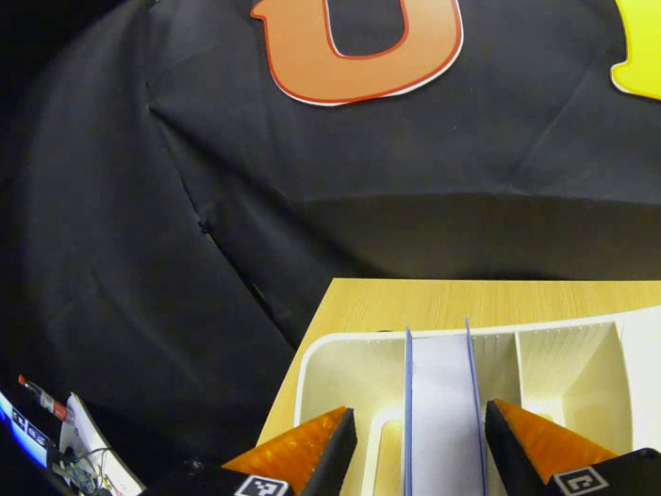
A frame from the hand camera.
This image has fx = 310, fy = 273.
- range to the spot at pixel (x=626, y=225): 0.26 m
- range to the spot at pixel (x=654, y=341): 0.11 m
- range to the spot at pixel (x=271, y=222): 0.56 m
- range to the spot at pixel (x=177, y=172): 0.53 m
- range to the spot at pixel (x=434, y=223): 0.41 m
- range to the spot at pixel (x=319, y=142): 0.40 m
